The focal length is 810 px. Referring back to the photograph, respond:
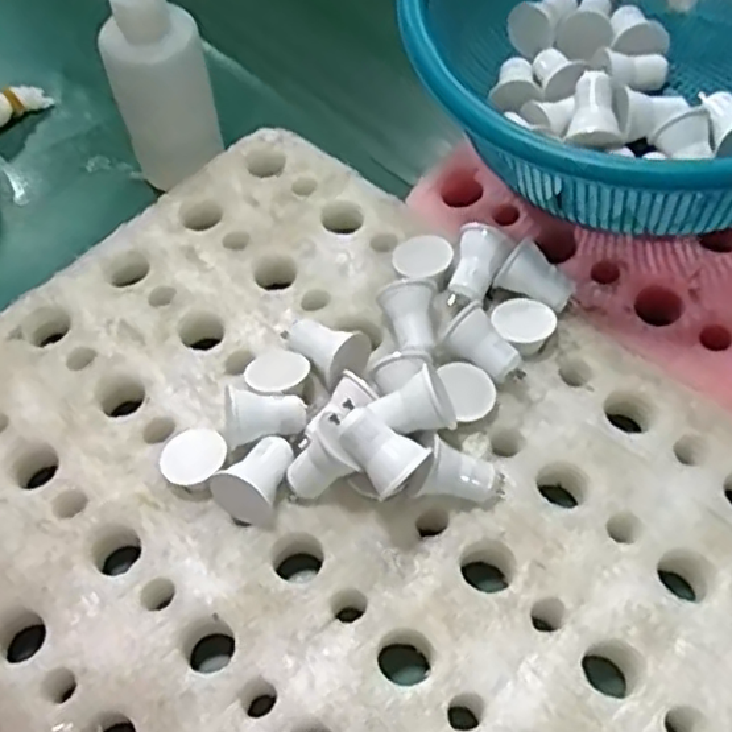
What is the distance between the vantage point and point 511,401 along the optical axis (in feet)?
1.449

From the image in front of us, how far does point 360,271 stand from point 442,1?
7.39 inches

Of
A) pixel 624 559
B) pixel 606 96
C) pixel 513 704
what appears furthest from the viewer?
pixel 606 96

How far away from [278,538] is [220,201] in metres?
0.241

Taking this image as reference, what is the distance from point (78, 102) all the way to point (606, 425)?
466 mm

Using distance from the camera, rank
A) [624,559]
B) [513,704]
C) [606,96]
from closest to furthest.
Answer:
[513,704]
[624,559]
[606,96]

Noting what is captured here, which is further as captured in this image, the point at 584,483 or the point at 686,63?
the point at 686,63

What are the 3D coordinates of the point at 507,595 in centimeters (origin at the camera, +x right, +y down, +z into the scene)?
(6.6, 11.0, 37.7)

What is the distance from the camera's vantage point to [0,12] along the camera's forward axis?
0.704m

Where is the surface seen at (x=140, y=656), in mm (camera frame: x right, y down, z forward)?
(-107, 137, 363)

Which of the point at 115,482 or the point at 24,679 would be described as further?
the point at 115,482

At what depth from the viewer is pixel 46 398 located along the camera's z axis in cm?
44.3

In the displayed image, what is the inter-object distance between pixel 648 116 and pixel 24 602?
0.432 metres

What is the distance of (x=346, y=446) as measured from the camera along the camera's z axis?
0.382 metres

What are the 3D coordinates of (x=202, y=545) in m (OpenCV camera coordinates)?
(-0.083, 0.092, 0.397)

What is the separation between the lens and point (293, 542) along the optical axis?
0.399 m

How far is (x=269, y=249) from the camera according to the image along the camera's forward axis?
0.507m

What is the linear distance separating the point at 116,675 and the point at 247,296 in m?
0.228

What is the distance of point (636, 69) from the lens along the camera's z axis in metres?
0.515

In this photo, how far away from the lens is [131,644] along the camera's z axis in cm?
36.6

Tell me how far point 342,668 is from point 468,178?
31.9cm

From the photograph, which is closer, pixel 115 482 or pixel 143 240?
pixel 115 482

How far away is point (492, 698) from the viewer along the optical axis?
14.00 inches
